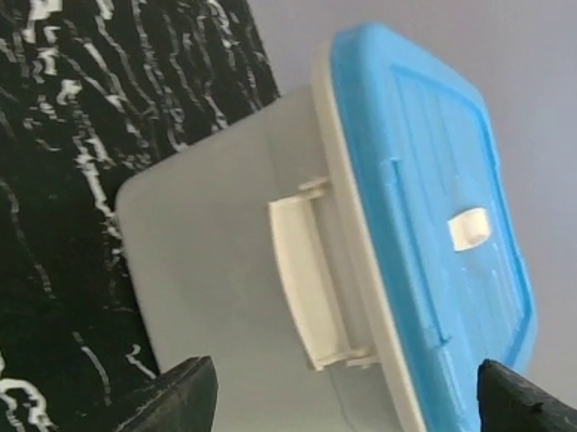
[request] Measuring x from the photo's centre, increasing to the right, is the white latch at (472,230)'s horizontal error positive or negative?
[reply] Positive.
[request] Trimming one side off the image so that the white latch stays in, which side goes, the right or left?
[reply] Left.
[request] If the robot must leave behind whichever item appears nearer the bottom of the photo, which of the white latch or the blue lid does it take?
[reply] The blue lid.
